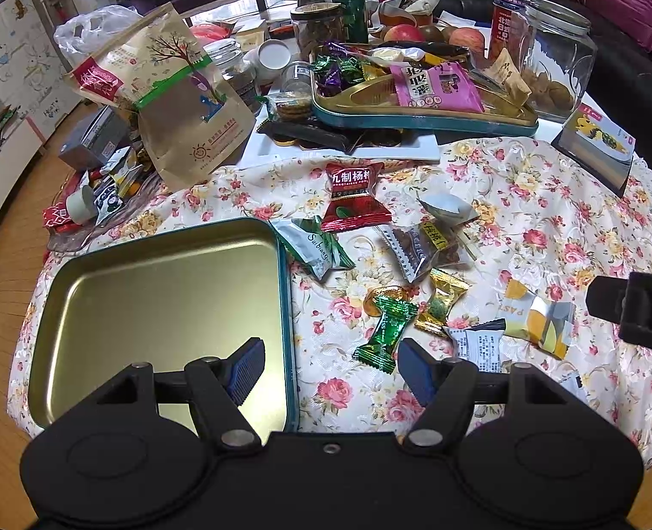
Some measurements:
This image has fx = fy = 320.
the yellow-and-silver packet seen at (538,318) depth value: 0.209 m
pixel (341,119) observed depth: 0.309 m
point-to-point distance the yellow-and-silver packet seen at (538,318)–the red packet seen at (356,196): 0.188 m
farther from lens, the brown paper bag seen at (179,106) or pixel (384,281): the brown paper bag seen at (179,106)
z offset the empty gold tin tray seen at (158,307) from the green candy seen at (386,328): 0.042 m
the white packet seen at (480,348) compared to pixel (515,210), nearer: the white packet seen at (480,348)
